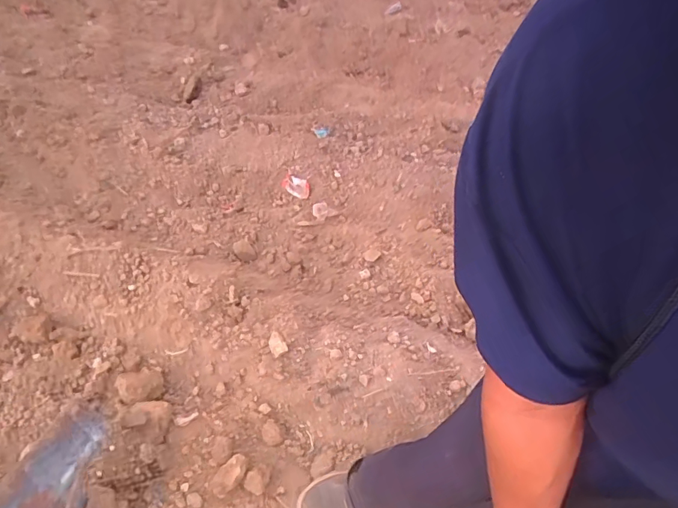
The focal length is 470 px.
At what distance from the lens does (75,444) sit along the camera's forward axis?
1114 millimetres

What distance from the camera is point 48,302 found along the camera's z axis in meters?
1.566

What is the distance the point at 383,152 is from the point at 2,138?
6.204 feet

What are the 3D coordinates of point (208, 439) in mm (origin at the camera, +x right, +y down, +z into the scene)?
(-364, 518, 1305)

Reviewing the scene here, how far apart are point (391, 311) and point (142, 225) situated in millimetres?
1032

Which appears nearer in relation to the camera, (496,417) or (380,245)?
(496,417)

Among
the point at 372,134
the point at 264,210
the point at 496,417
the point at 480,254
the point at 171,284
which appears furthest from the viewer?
the point at 372,134

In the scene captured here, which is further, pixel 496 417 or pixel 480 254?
pixel 496 417

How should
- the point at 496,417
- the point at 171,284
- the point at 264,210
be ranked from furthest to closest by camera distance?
the point at 264,210 > the point at 171,284 > the point at 496,417

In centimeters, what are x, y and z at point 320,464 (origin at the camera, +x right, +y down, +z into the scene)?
(-5.3, 58.7, 130.6)

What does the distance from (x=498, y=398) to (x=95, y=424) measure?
1103 mm

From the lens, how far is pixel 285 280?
165.8 cm

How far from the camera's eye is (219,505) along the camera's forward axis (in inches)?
47.98

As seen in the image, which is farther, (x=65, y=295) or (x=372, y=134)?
(x=372, y=134)

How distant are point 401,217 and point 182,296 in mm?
876

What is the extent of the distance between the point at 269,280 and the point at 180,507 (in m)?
0.723

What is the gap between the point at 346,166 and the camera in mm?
2075

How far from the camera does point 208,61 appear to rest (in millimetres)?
2633

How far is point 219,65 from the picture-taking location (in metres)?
2.660

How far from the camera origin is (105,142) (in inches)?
86.02

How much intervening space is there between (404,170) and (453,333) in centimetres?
78.2

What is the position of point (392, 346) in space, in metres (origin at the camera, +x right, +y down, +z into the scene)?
(0.158, 0.275, 1.395)

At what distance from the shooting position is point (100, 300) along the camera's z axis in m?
1.523
